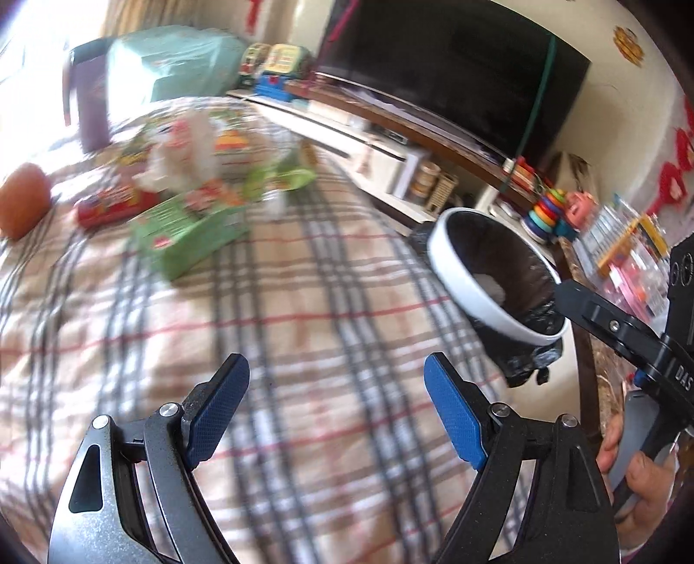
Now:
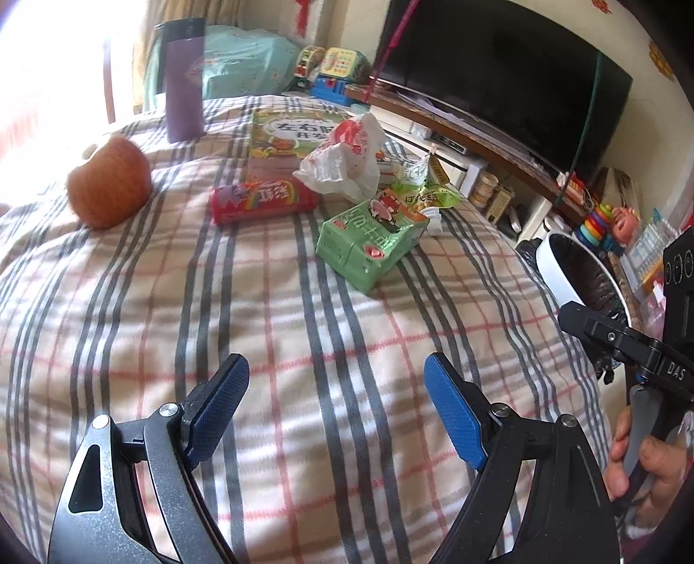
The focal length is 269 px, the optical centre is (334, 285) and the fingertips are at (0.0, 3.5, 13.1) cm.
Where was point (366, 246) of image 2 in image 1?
[156, 238]
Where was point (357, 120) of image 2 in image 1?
[182, 118]
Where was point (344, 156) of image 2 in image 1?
[166, 153]
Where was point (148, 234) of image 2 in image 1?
[40, 242]
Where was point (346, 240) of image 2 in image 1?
[141, 234]
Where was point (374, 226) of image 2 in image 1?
[179, 217]
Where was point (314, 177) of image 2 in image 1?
[152, 177]
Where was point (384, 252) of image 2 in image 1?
[171, 241]
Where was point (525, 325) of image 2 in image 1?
[376, 317]
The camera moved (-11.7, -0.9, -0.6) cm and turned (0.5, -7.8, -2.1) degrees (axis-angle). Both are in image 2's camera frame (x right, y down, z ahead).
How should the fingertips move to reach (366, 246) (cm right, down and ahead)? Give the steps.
Match in image 1: (156, 238)
Lens distortion: too large to triangulate
Depth ≈ 17.1 cm
Right of the camera = (x - centre x) · depth / focal length = (366 - 334) · 17.1 / 269 = 2.0 cm
Down from the camera = (y - centre y) · depth / focal length = (246 - 285) · 17.1 / 269 = -2.5 cm
From the fingertips = (right, down, depth) - fingertips = (2.0, -2.5, 17.1) - (0.0, 3.5, 13.1) = (2.0, -6.0, 4.0) cm
Between the fingers? no
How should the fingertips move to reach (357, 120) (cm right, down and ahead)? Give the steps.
Match in image 1: (182, 118)
Lens distortion: too large to triangulate
Depth ≈ 19.0 cm
Right of the camera ≈ 1.9 cm
Down from the camera ≈ -13.5 cm
From the fingertips = (right, down, depth) - fingertips = (1.9, -13.5, 19.0) - (0.0, 3.5, 13.1) = (1.9, -17.0, 5.9) cm
Between the fingers? no
